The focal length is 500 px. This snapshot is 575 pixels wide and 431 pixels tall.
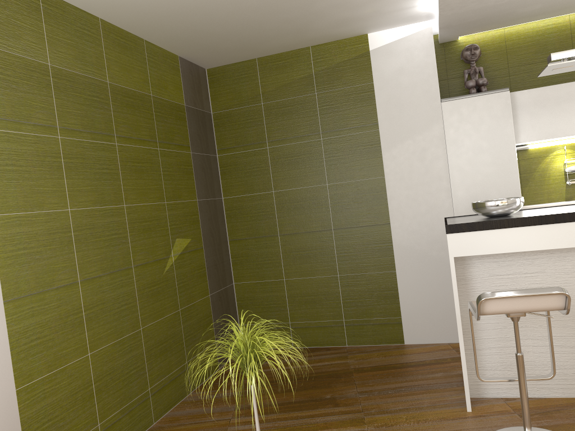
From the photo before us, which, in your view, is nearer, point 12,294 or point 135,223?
point 12,294

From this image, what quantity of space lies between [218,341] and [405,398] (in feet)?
5.27

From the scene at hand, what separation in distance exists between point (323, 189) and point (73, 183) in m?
2.28

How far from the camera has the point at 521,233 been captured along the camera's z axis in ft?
9.33

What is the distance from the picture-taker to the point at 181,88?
429 cm

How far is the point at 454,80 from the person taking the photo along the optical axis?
459 cm

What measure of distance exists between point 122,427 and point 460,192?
10.2ft

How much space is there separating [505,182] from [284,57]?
222cm

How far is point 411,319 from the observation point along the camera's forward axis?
4.39 meters

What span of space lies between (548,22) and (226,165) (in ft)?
10.3

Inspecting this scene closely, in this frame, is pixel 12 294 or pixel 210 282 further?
pixel 210 282

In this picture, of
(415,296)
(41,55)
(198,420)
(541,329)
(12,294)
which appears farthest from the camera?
(415,296)

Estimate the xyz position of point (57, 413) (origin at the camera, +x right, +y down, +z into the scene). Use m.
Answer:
(-1.20, 1.03, 2.59)

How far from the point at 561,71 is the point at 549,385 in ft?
6.40

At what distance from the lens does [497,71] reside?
4.48 metres

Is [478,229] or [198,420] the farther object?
[198,420]

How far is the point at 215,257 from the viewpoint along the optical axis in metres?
4.54

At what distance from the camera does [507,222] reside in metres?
2.86

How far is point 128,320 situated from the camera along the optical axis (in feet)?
10.6

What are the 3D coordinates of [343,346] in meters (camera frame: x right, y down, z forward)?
(0.52, 1.21, 4.58)

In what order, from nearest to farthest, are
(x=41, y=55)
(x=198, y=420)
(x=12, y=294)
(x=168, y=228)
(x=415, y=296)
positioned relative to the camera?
(x=12, y=294), (x=41, y=55), (x=198, y=420), (x=168, y=228), (x=415, y=296)

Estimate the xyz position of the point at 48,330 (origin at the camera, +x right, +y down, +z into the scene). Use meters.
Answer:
(-1.25, 0.60, 2.59)

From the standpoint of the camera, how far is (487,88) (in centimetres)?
424
